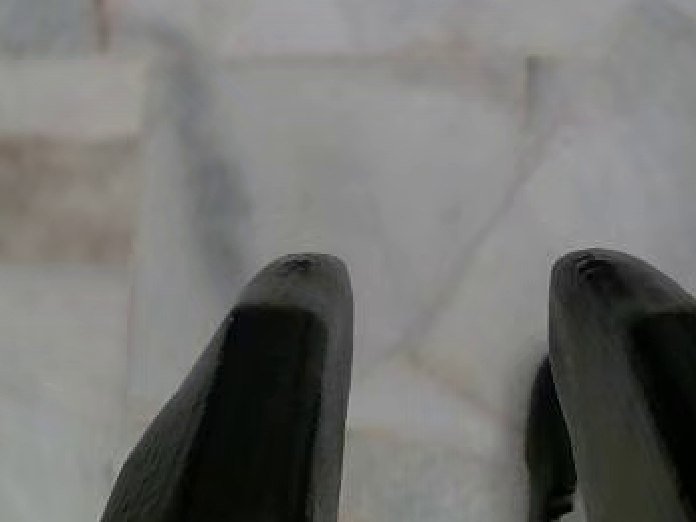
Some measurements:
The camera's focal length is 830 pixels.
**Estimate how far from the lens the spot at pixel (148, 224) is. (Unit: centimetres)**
It's about 72.5 cm away.

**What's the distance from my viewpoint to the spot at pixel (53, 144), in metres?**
It's 0.757 m away.

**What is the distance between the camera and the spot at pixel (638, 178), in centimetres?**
Estimated at 67.5 cm.

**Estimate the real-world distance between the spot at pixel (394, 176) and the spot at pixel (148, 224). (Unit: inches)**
It's about 8.6 in.

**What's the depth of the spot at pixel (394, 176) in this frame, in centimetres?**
Roughly 70.1 cm.

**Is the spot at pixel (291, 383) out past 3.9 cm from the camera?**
Yes

